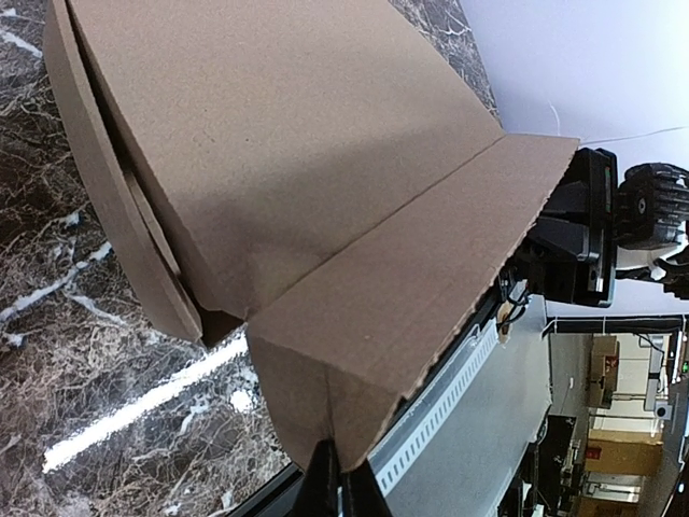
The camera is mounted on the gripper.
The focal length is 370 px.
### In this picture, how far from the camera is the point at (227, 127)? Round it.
5 inches

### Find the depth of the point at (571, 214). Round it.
7 inches

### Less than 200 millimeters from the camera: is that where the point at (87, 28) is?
yes

